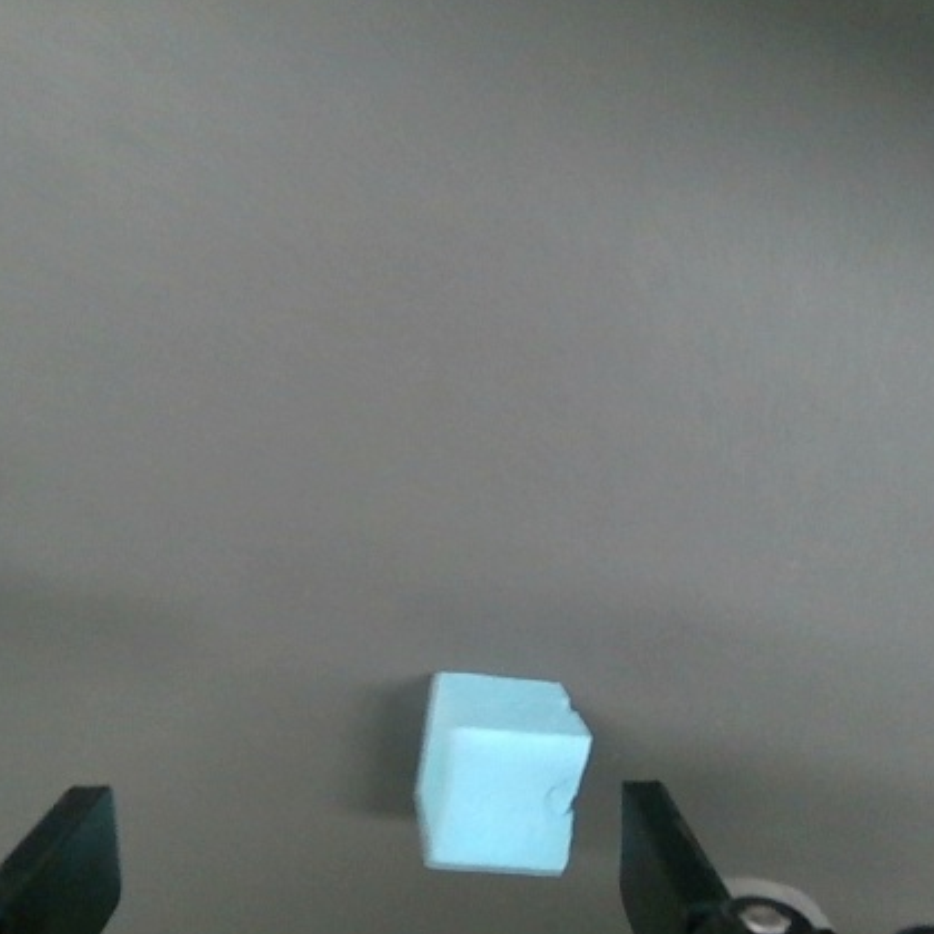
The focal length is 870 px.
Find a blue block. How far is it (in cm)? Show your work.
Position in the image: (502, 774)
Endpoints: (491, 872), (512, 677)
Size in pixels = √((512 − 491)² + (872 − 677)²) = 196 px
Physical size ≈ 8.4 cm
Distance = focal length × physical size / size in pixels = 870 × 8.4 / 196 = 37.3 cm
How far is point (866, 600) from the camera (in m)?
0.41
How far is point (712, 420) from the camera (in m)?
0.38
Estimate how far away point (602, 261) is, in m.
0.37
